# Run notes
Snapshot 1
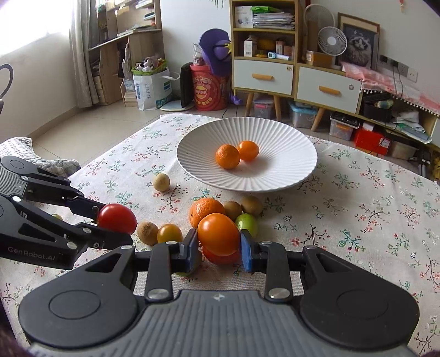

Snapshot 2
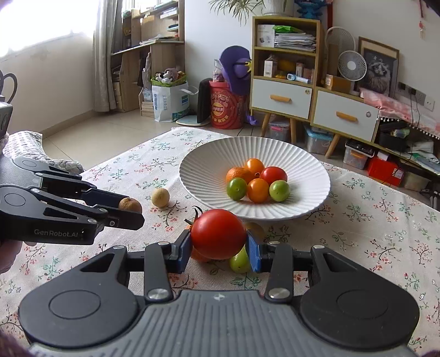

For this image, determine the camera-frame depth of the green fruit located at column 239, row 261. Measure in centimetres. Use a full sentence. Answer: Along the camera's viewing axis, the green fruit located at column 239, row 261 is 18.0 cm out.
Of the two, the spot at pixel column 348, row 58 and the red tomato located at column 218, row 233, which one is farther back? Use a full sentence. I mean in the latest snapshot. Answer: Of the spot at pixel column 348, row 58 and the red tomato located at column 218, row 233, the more remote from the camera is the spot at pixel column 348, row 58.
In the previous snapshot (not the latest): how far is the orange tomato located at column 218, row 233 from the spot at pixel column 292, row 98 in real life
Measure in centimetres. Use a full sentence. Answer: As the crow flies, the spot at pixel column 292, row 98 to the orange tomato located at column 218, row 233 is 125.9 cm.
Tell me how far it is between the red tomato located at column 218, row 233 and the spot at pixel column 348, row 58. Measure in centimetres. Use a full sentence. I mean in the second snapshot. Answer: In the real scene, the red tomato located at column 218, row 233 and the spot at pixel column 348, row 58 are separated by 124.2 cm, point to point.
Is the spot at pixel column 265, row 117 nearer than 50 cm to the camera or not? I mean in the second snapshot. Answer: no
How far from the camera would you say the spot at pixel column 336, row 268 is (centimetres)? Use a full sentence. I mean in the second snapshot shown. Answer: Relative to the camera, the spot at pixel column 336, row 268 sits at a depth of 7.2 cm.
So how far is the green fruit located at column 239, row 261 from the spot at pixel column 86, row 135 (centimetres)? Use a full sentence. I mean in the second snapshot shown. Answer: The distance separating the green fruit located at column 239, row 261 and the spot at pixel column 86, row 135 is roughly 180.1 cm.
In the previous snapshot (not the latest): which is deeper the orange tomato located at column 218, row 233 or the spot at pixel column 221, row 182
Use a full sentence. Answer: Of the orange tomato located at column 218, row 233 and the spot at pixel column 221, row 182, the one sitting further away is the spot at pixel column 221, row 182.
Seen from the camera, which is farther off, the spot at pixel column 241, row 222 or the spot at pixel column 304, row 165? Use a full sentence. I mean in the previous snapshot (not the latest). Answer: Depth comparison of the spot at pixel column 241, row 222 and the spot at pixel column 304, row 165: the farther is the spot at pixel column 304, row 165.
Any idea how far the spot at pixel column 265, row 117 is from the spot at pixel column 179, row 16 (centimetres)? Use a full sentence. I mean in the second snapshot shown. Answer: distance from the spot at pixel column 265, row 117 to the spot at pixel column 179, row 16 is roughly 124.9 cm
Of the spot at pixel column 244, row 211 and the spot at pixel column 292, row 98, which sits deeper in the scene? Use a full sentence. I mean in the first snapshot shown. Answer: When the spot at pixel column 244, row 211 and the spot at pixel column 292, row 98 are compared by camera distance, the farther is the spot at pixel column 292, row 98.
